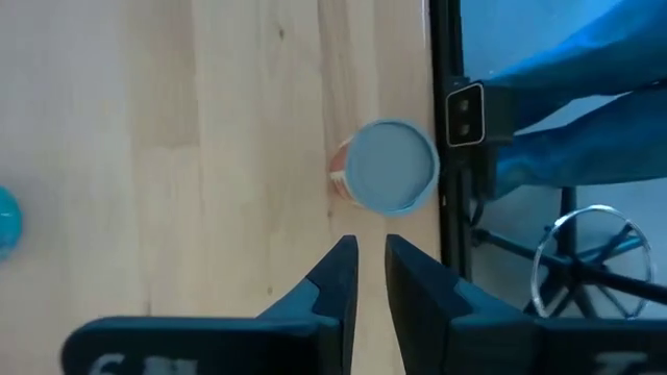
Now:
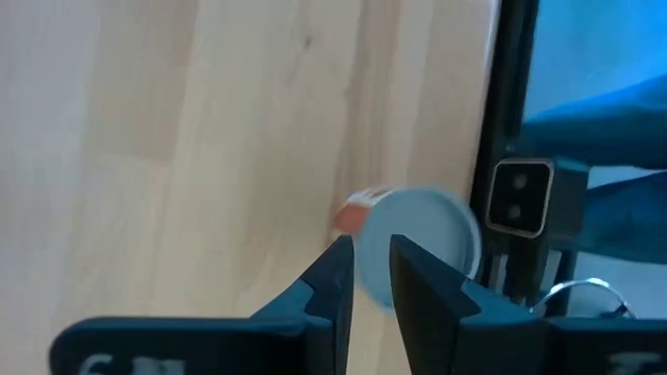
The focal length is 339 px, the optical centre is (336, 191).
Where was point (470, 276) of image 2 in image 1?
[434, 177]
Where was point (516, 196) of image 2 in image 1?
[463, 117]
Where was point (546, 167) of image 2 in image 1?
[478, 87]
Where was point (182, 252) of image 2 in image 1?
[221, 211]
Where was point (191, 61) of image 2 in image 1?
[197, 67]
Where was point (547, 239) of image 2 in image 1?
[489, 142]
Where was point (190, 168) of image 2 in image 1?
[213, 147]
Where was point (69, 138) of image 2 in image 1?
[122, 141]
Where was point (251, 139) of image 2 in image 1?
[254, 116]
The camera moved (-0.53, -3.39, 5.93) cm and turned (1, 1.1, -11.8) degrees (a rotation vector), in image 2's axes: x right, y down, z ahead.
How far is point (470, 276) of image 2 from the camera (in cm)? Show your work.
In image 1: (434, 177)
Lens distortion: small
With the camera's turn undone = (434, 177) rotated by (-1, -1.1, 11.8) degrees = (427, 202)
Parallax in y = 202 - 276 = -74 px
Pixels from centre = 202 - 191 = 11 px
Depth = (focal length · move down - pixels from centre · move ahead) / parallax = (339 · (-3.39) - 11 · 5.93) / (-74) = (-1149.21 - 65.23) / (-74) = -1214.44 / (-74) = 16.4 cm
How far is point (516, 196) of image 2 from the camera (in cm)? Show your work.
In image 1: (463, 117)
Lens distortion: small
With the camera's turn undone = (463, 117) rotated by (-1, -1.1, 11.8) degrees = (467, 150)
Parallax in x = 467 - 516 = -49 px
Pixels from centre = 467 - 336 = 131 px
Depth = (focal length · move right - pixels from centre · move ahead) / parallax = (339 · (-0.53) - 131 · 5.93) / (-49) = (-179.67 - 776.83) / (-49) = -956.5 / (-49) = 19.5 cm
